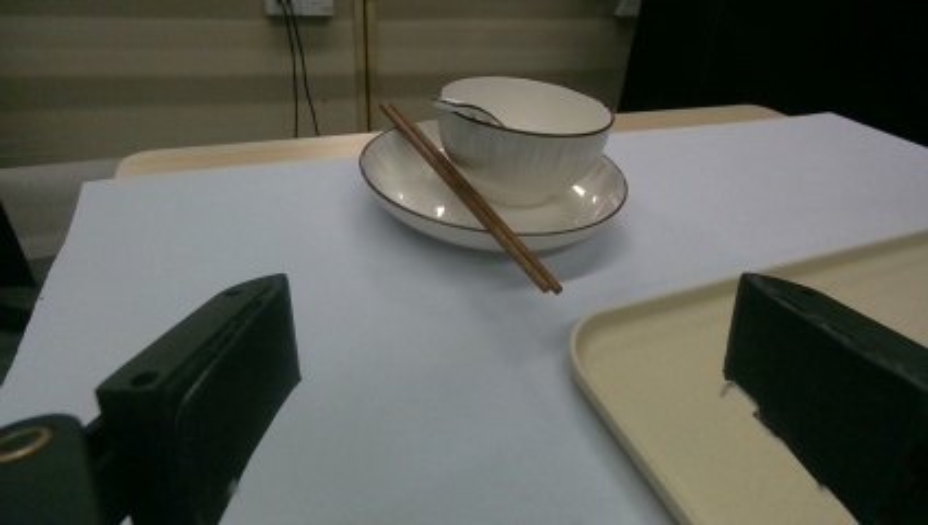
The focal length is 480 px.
Input: Quick check: width of the bowl at (524, 160) in millimeters?
Output: The width of the bowl at (524, 160) is 100 mm.
Input: Give the depth of the smooth matt plastic tray relative to the camera. [millimeters]
Output: The camera's distance to the smooth matt plastic tray comes out to 185 mm.
